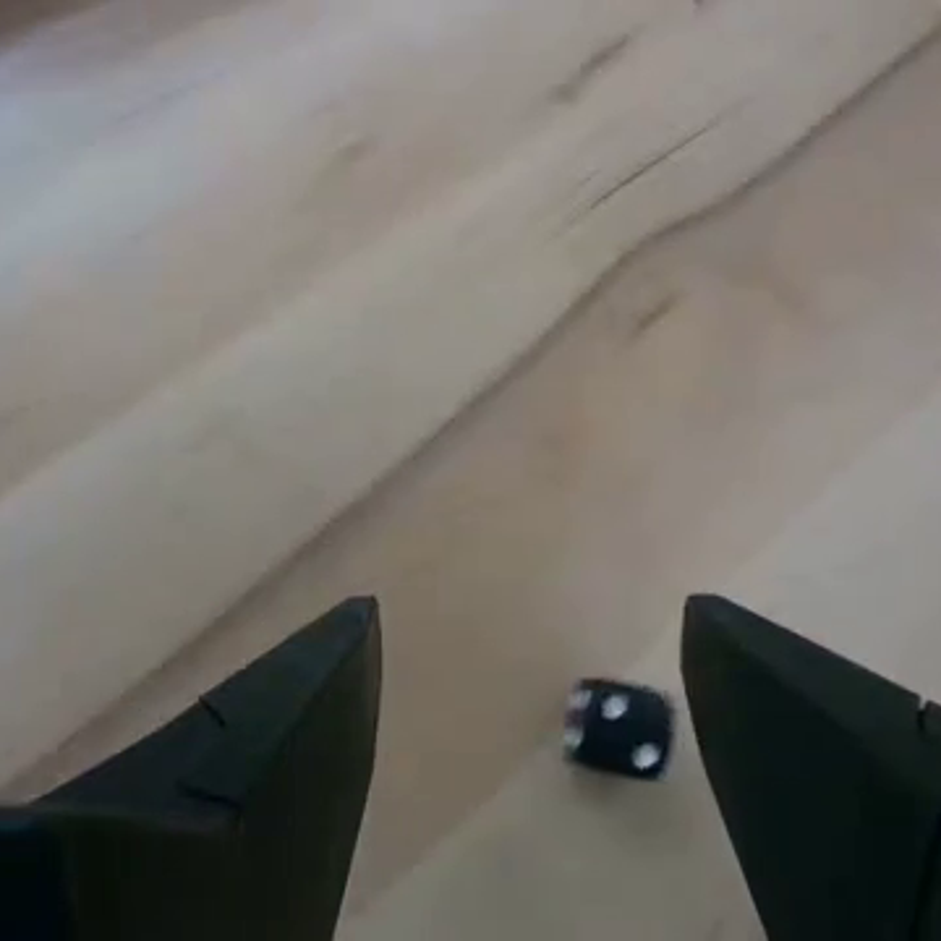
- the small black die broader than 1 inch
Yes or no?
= No.
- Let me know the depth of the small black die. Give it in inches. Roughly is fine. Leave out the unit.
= 5
